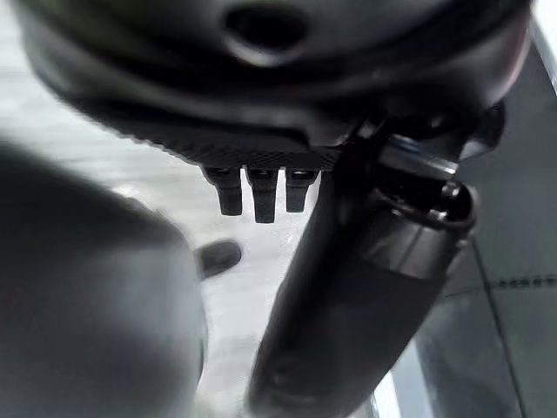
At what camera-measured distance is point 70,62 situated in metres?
0.049

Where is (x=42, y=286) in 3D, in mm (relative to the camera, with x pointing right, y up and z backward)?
(-81, -21, -86)

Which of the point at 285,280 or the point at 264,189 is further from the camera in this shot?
the point at 264,189

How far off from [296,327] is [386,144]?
0.151 feet

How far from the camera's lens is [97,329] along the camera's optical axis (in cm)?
9.8

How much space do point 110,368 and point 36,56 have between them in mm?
104

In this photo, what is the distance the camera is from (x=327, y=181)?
62 mm

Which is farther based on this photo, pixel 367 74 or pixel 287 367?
pixel 287 367

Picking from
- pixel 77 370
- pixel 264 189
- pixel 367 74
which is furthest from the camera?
pixel 264 189

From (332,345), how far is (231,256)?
1.768 ft

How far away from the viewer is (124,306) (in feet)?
0.256

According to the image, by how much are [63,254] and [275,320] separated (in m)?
0.083

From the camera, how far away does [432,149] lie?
5.6 cm

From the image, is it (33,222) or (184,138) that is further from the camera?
(33,222)

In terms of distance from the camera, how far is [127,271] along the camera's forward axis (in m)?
0.082

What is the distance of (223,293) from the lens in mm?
559

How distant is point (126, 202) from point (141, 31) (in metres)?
0.061

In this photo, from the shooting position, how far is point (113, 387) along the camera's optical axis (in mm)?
102

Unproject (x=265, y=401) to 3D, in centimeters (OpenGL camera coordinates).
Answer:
(-0.7, -5.3, -7.7)

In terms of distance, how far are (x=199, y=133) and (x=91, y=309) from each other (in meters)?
0.083

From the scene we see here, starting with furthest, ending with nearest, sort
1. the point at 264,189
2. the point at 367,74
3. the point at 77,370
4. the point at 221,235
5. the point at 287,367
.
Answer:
the point at 221,235, the point at 264,189, the point at 77,370, the point at 287,367, the point at 367,74

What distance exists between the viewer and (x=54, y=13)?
1.70 inches

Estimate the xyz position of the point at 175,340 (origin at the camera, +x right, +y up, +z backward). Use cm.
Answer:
(-4.1, -4.2, -9.4)
